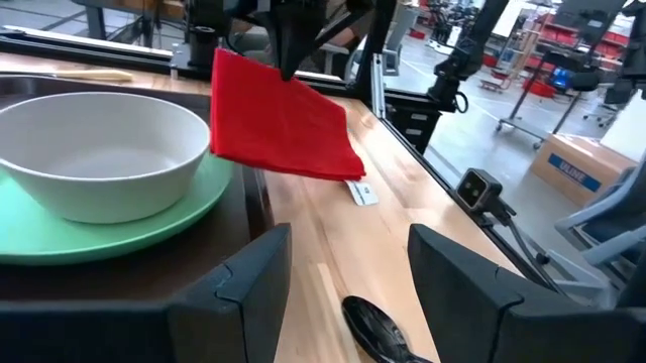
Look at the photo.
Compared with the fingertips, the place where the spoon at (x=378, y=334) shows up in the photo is lower.
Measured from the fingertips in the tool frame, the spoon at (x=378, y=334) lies 2.9cm right, 13.5cm down and 9.6cm forward.
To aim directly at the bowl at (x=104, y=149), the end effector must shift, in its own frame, down.
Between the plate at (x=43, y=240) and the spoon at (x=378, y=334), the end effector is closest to the spoon.
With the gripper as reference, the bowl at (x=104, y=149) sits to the left.
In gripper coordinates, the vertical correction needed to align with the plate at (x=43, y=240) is 7.8cm down.
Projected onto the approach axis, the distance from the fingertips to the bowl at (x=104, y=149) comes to 25.6cm.
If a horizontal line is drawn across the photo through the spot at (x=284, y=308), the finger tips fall above it.
